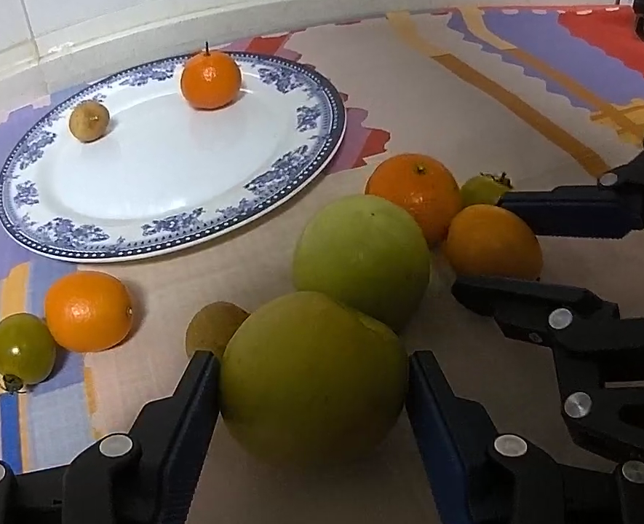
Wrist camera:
which of the green tomato at (482, 191) and the point at (135, 53) does the camera see from farther away
Use a full sentence.
Between the green tomato at (482, 191) and the point at (135, 53), the greater distance from the camera belongs to the point at (135, 53).
Which is farther away in this picture, the blue-patterned white plate at (143, 233) or the brown longan at (214, 326)? Use a full sentence.
For the blue-patterned white plate at (143, 233) versus the brown longan at (214, 326), the deeper object is the blue-patterned white plate.
How far apart are the blue-patterned white plate at (143, 233) and the brown longan at (214, 326) in real space, point to point (inches)? Use a full sentence.
A string stretched from the blue-patterned white plate at (143, 233) to the brown longan at (214, 326) would measure 3.1 inches.
How far back from the lens is the yellow-orange fruit at (493, 242) (inches)? Use a full sentence.
The depth of the yellow-orange fruit at (493, 242) is 5.9 inches.
